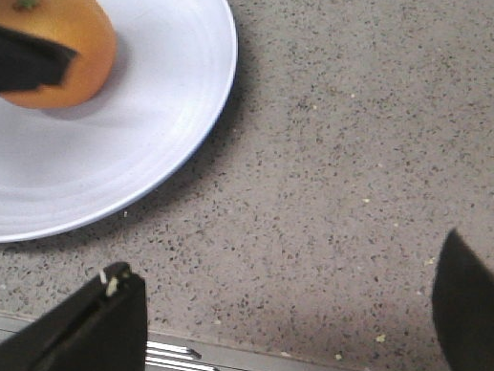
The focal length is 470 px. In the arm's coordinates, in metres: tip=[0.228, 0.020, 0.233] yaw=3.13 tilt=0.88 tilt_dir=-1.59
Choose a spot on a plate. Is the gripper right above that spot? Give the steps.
Plate: at (55, 170)
Spot straight below the gripper: (289, 362)
Gap right in the image ~ -0.128 m
Gap up in the image ~ 0.102 m
Image right, in the arm's axes = (cos(yaw), sin(yaw)) = (cos(3.13), sin(3.13)) = (-1.000, 0.012)
Image up, in the arm's axes = (-sin(yaw), cos(yaw)) = (-0.012, -1.000)
Move = gap right * image right + gap up * image up = -0.128 * (-1.000, 0.012) + 0.102 * (-0.012, -1.000) = (0.127, -0.104) m
Goal = tip + move = (0.228, 0.020) + (0.127, -0.104) = (0.355, -0.084) m
Length of the move = sqrt(0.127**2 + (-0.104)**2) = 0.164 m
Lined up (within 0.02 m)? 0.164 >= 0.02, so no
